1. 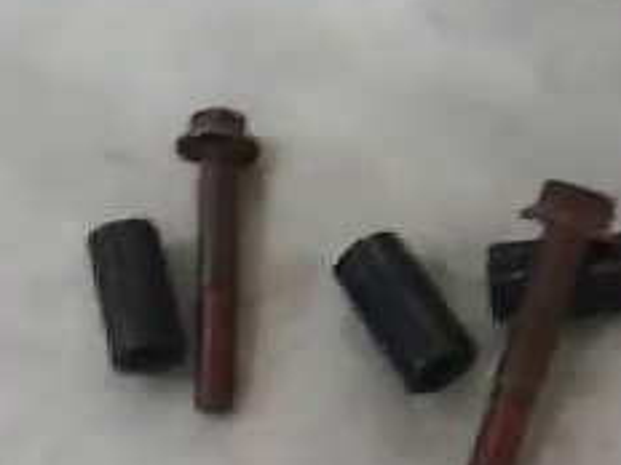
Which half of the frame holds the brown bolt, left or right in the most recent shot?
Right.
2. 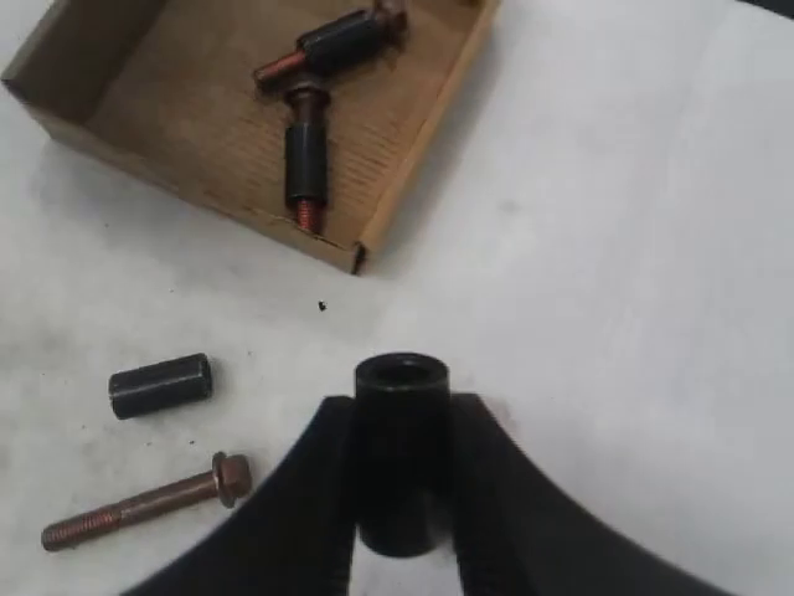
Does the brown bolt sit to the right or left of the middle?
Left.
